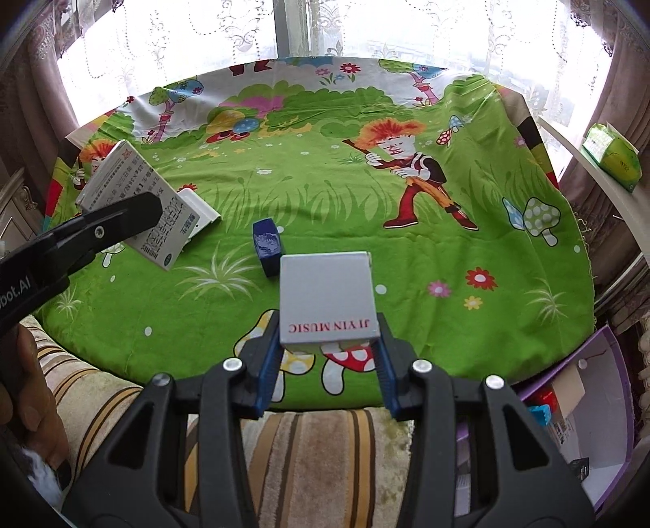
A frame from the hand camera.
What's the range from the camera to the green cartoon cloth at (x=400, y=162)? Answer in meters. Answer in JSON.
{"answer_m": 0.345}
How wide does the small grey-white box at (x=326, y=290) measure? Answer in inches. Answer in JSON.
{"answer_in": 1.5}
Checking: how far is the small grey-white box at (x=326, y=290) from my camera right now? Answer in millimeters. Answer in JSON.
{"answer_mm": 104}
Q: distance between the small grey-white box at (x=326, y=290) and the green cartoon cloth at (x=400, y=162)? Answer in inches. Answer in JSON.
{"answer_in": 12.0}
